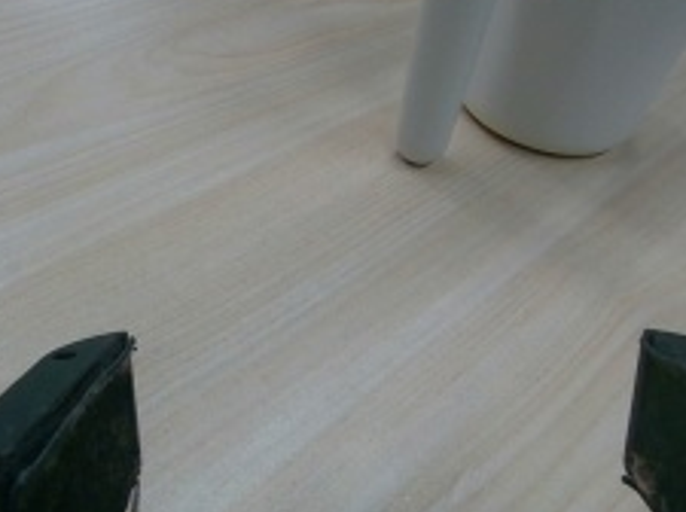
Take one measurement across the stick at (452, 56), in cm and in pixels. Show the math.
Actual size ≈ 1.9 cm
Endpoints: (417, 45), (475, 64)
Size in the image = √((475 - 417)² + (64 - 45)²) = 61 px
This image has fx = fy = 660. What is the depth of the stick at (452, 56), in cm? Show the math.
Depth = focal length × actual size / size in the image = 660 × 1.9 / 61 = 20.6 cm
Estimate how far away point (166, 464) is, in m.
0.144
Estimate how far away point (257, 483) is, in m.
0.144
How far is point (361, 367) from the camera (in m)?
0.169
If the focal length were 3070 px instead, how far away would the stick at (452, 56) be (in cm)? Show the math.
Depth = focal length × actual size / size in the image = 3070 × 1.9 / 61 = 95.6 cm
